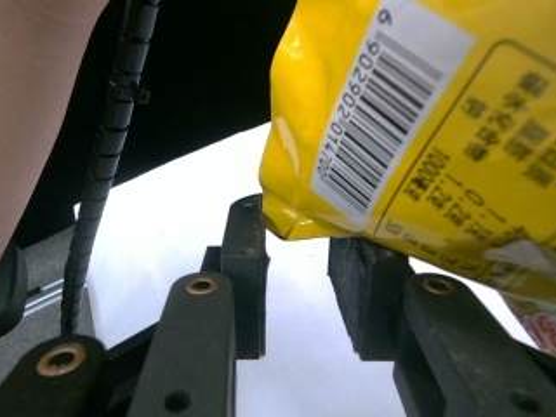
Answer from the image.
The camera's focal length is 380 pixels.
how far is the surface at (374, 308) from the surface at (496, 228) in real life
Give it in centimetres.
3.3
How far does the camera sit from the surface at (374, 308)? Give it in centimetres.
8.3
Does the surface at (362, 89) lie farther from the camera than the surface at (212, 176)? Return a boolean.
False
